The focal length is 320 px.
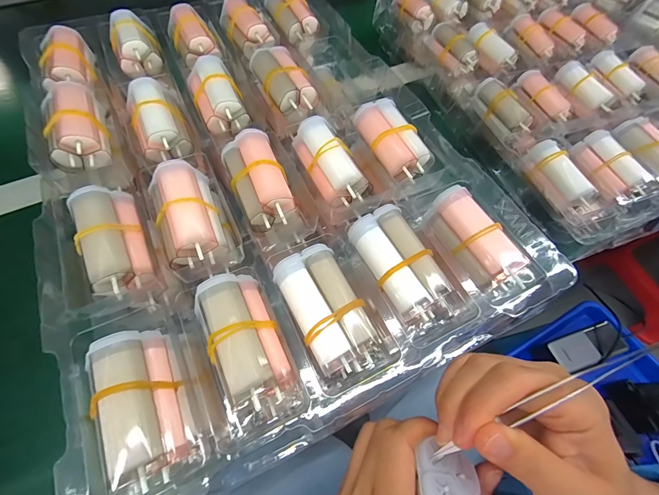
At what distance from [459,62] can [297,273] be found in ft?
1.104

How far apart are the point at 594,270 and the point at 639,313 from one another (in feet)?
0.547

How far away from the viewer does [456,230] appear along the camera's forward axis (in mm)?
205

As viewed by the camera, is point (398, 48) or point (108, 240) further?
point (398, 48)

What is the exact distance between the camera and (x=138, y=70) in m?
0.284

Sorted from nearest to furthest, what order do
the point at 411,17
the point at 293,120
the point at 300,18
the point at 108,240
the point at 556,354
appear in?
1. the point at 108,240
2. the point at 293,120
3. the point at 300,18
4. the point at 411,17
5. the point at 556,354

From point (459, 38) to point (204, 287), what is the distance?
1.278ft

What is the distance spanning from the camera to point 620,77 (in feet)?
1.153

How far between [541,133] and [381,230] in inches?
10.25

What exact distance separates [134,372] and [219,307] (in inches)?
1.88

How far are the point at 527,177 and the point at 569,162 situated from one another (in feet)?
0.109

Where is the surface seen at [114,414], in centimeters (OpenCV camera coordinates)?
(-9.5, 7.4, 14.2)

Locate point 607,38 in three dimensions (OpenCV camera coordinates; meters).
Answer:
(0.340, -0.256, 0.393)

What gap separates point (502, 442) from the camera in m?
0.147

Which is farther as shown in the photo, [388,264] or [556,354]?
[556,354]

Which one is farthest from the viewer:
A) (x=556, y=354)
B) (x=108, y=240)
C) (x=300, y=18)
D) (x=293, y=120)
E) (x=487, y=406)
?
(x=556, y=354)

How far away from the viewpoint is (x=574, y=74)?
35.0 centimetres

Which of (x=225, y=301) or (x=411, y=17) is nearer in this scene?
(x=225, y=301)

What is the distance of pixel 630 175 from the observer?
28.0 cm

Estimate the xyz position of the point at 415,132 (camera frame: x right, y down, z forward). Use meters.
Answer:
(0.063, -0.085, 0.237)

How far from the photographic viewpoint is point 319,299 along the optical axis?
173 mm

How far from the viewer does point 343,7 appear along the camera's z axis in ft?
4.388

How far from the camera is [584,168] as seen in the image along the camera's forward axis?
29.0cm
